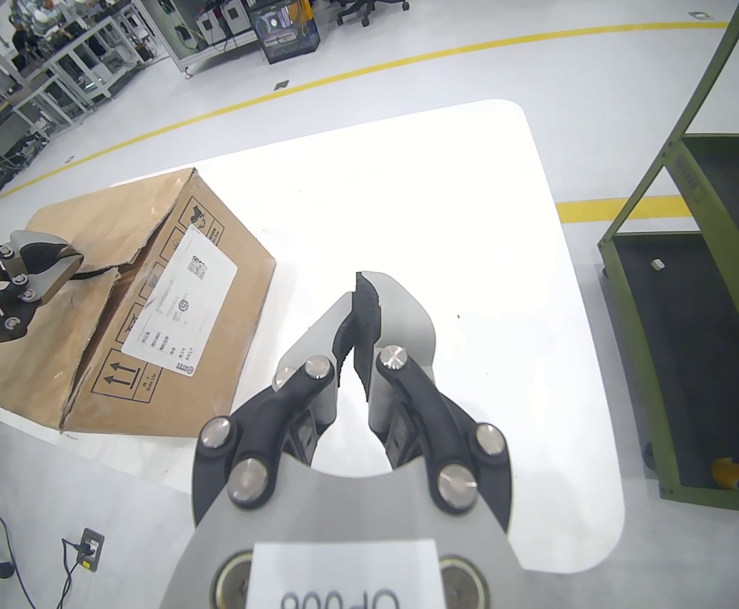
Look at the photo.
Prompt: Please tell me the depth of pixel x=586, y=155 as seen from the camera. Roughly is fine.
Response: about 1.1 m

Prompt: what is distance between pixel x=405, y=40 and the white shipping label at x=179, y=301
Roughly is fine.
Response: about 2.7 m

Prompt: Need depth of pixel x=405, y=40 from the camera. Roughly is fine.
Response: about 2.0 m

